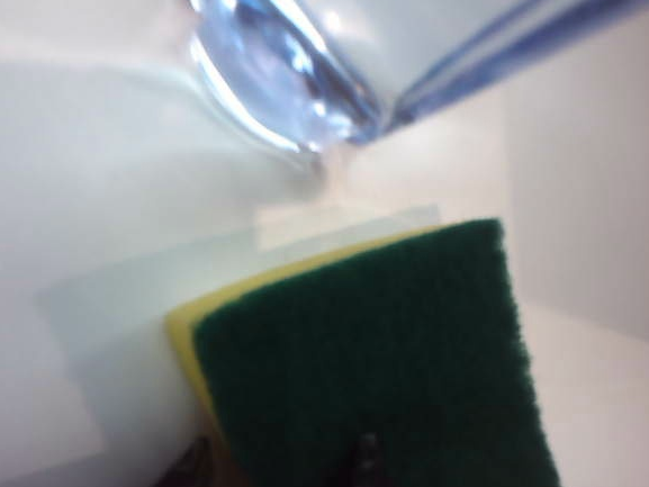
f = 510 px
[request] Pixel (34, 221) or pixel (314, 253): which one is farther away from the camera? Tell me briefly.
[reply] Farther: pixel (314, 253)
[request] Estimate how far from the lens pixel (334, 222) is. Answer in centimetres. Tell me briefly.
[reply] Approximately 11.7 cm.
[request] Looking at this photo, what's the depth of pixel (97, 443), in centimetres? Tell me briefly.
[reply] 9.1 cm or so.
[request] Check if pixel (298, 92) is closer to camera than pixel (263, 335).
[reply] no
